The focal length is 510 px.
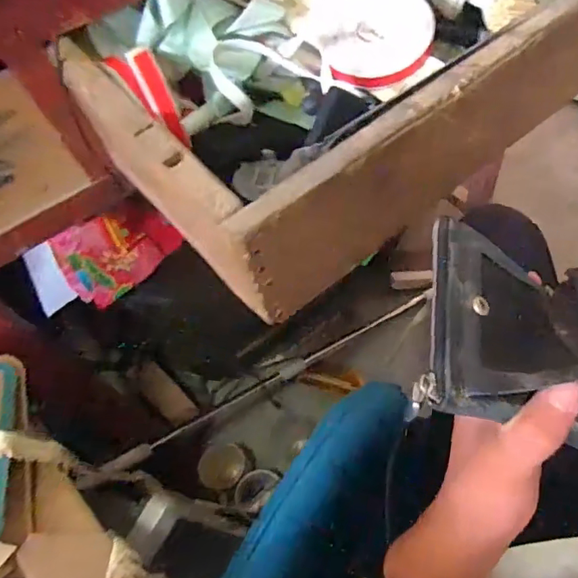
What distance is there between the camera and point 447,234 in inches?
10.62

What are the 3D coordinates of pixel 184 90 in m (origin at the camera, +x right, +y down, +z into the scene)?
(-0.086, -0.174, 0.482)

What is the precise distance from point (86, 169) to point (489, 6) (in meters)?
0.375

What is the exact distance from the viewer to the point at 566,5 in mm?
352

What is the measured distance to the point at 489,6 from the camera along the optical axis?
43.6 cm

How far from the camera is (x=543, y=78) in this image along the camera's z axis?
38.0 centimetres

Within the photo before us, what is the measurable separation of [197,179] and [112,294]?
39.3 cm

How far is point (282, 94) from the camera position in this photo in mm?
443

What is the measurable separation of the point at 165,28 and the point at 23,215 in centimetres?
19.3

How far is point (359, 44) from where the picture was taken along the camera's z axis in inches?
15.81

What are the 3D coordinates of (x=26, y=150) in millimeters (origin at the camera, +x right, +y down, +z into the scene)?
(-193, -105, 437)

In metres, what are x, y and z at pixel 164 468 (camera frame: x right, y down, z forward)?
(-0.184, 0.284, 0.842)

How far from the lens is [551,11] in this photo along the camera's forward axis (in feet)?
1.147

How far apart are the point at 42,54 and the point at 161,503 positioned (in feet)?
1.186

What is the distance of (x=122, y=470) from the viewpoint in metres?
0.807

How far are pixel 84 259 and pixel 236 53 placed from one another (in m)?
0.378

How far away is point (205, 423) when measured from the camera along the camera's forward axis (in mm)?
881

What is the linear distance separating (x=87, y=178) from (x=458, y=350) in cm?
36.9
